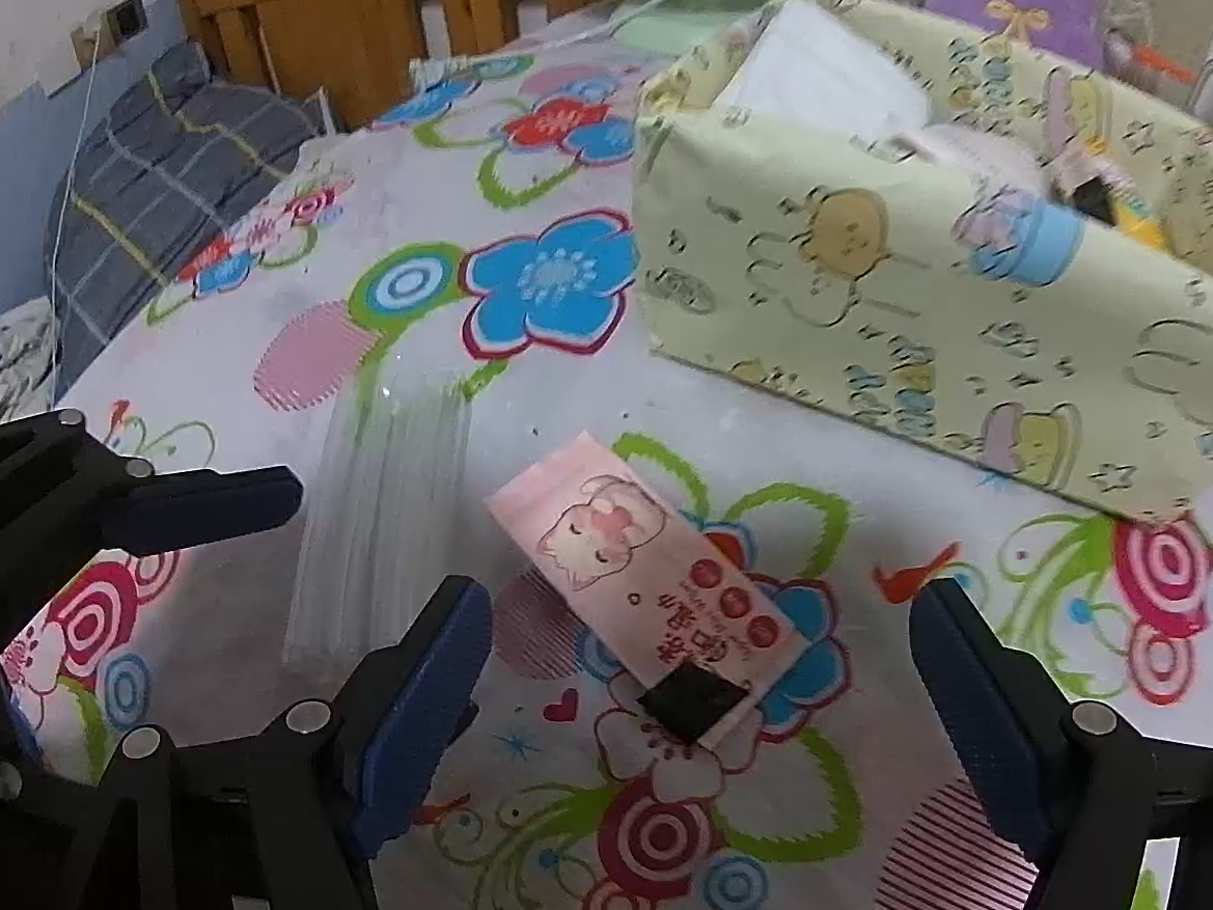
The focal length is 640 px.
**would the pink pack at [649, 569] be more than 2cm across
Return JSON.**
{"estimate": true}

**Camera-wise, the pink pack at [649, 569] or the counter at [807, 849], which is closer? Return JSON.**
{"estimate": "counter"}

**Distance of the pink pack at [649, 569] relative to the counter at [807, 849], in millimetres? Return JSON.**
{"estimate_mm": 85}

